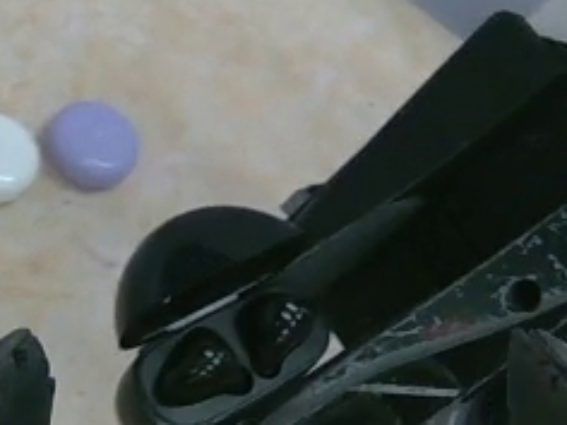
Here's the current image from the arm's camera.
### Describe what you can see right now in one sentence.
An open black earbud case with two empty hollows sits by dark mechanical parts on a pale mottled surface, with a glossy purple disc and a white one off to the left.

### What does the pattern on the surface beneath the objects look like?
It has a soft, mottled pattern of cream and tan patches, a bit like stone.

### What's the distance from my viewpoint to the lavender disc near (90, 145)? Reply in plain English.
The distance from the camera to the lavender disc near (90, 145) is 493 millimeters.

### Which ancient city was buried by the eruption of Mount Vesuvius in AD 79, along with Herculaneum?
Pompeii

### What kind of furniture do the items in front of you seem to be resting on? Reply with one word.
Table

